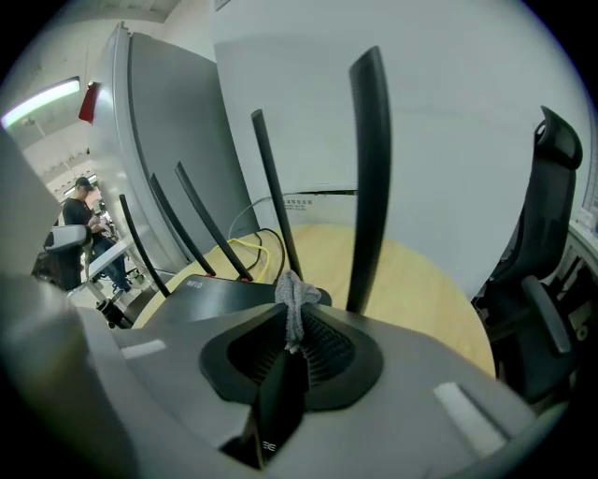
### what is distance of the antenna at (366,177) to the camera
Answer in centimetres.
approx. 4.4 centimetres

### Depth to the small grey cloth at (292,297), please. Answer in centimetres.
approx. 10.6 centimetres

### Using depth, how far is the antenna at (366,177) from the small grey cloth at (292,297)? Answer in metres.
approx. 0.097 metres

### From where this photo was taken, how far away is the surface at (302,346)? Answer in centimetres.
approx. 9.5 centimetres

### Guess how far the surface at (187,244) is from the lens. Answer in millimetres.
approx. 188 millimetres

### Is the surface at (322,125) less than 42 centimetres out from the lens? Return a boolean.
true

